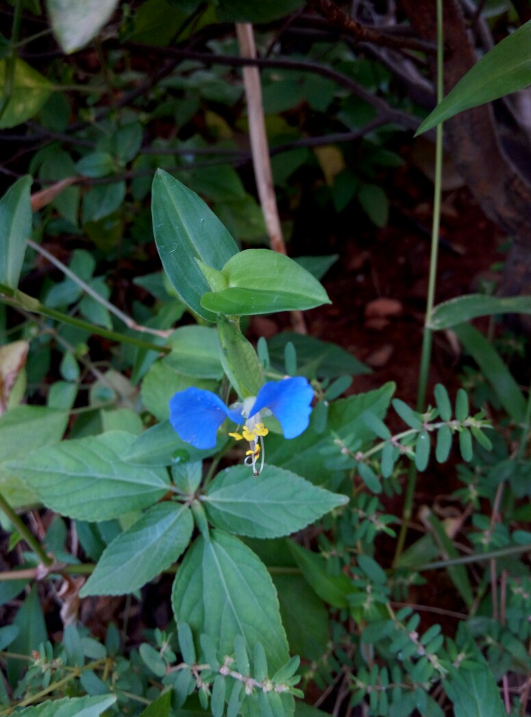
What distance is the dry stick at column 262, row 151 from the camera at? 19.4 cm.
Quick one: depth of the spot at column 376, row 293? 25.7 cm.
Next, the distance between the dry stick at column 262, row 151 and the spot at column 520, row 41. 8.8 cm.
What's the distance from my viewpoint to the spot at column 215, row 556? 13.8 cm.
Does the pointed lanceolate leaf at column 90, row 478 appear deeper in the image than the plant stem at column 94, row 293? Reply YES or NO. NO.
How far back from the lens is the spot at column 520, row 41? 11.6 cm.
